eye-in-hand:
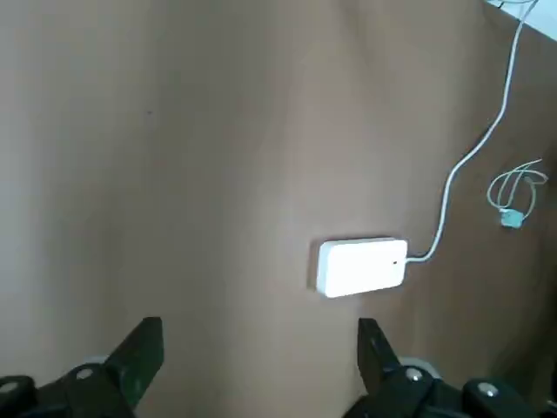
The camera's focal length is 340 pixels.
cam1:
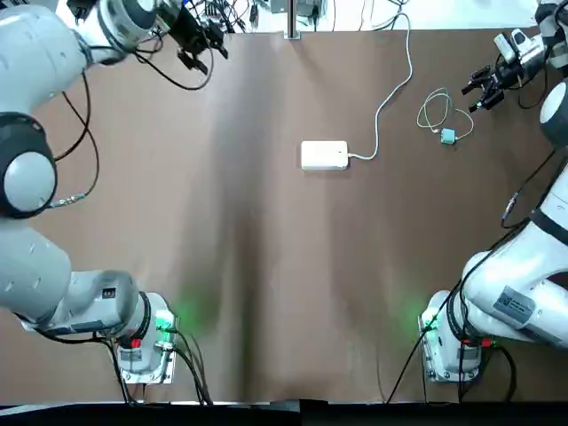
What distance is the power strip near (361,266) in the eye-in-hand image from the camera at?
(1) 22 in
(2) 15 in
1

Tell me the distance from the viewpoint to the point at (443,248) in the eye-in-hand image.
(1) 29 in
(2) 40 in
1

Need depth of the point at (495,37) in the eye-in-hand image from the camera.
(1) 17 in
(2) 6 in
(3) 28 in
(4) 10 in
3

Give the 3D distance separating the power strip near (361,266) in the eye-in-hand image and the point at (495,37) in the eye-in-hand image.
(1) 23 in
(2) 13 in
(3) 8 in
1

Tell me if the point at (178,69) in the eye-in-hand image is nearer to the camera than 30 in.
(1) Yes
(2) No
1

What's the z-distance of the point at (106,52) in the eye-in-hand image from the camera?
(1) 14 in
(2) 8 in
1

